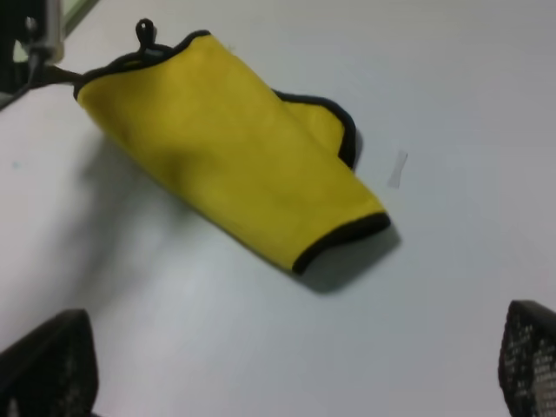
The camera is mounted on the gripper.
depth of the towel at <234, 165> 45cm
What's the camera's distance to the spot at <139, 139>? 48cm
